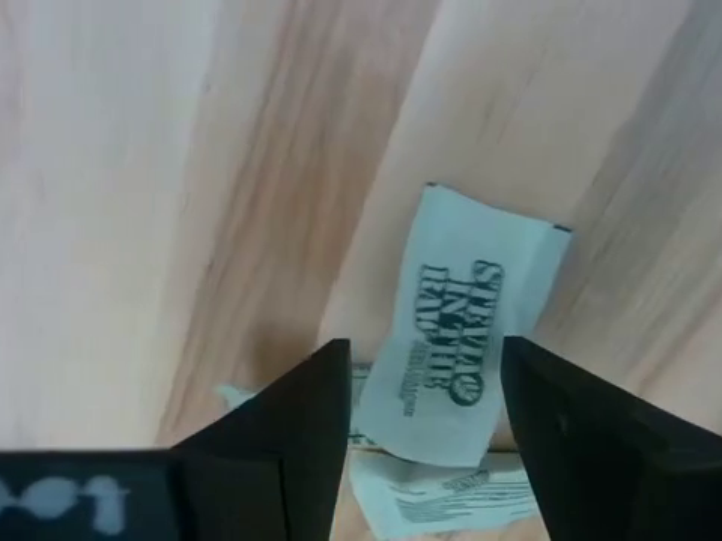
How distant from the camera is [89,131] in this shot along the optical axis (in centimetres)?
12.1

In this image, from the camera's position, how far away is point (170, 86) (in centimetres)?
11.3

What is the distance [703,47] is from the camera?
0.292 feet

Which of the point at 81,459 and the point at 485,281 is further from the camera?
the point at 485,281

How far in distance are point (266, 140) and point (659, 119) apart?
0.274 feet

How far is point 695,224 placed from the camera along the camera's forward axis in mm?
100

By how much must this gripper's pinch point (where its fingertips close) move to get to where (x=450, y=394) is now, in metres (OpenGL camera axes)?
(0.006, -0.010, -0.008)

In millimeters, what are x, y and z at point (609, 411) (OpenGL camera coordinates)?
(36, -21, -69)

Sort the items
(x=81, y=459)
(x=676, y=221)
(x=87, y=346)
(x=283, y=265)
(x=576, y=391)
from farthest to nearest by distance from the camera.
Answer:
1. (x=87, y=346)
2. (x=283, y=265)
3. (x=676, y=221)
4. (x=576, y=391)
5. (x=81, y=459)

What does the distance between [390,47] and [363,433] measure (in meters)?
0.092

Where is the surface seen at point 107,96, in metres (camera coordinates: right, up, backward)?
(-0.059, 0.041, -0.117)

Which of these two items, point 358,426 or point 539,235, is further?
point 358,426

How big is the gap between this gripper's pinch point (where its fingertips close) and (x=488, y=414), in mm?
22

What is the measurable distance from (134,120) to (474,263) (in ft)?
0.283

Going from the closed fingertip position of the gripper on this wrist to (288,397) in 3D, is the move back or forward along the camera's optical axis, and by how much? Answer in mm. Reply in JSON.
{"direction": "back", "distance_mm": 35}

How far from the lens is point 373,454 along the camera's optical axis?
13.1cm

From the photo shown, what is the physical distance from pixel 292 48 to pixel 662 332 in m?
0.105

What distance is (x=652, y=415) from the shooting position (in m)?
0.067

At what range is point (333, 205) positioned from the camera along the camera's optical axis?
0.115 metres

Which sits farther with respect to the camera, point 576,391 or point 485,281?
point 485,281

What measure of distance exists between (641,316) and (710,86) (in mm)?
50

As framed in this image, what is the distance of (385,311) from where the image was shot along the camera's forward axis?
0.122 meters

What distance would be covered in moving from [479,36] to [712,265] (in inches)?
2.78

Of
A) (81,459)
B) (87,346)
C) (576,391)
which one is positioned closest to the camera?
(81,459)

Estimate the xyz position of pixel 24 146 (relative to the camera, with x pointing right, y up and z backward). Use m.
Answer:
(-0.084, 0.031, -0.126)

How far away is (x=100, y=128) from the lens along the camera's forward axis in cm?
12.0

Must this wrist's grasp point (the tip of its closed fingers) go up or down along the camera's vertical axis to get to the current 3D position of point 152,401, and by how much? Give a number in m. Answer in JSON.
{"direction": "down", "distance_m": 0.019}
